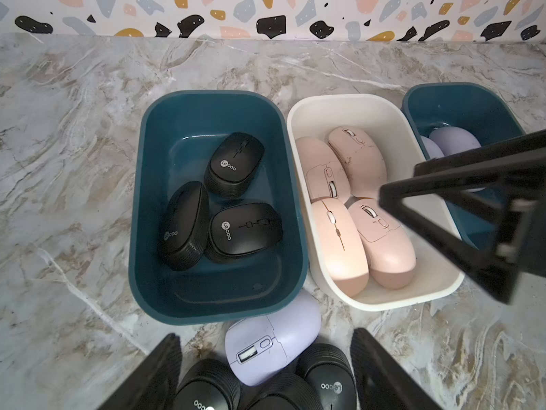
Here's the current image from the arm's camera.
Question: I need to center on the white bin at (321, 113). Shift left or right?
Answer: right

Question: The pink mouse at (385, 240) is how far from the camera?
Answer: about 10.5 in

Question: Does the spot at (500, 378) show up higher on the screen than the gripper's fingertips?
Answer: no

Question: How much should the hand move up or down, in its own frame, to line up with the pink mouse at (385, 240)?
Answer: down 2.3 in

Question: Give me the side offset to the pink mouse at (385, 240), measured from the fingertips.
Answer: right 5.7 in

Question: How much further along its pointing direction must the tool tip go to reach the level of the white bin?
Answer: about 10.9 in

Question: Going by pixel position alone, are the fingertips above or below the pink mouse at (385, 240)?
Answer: below

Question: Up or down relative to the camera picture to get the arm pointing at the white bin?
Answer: up

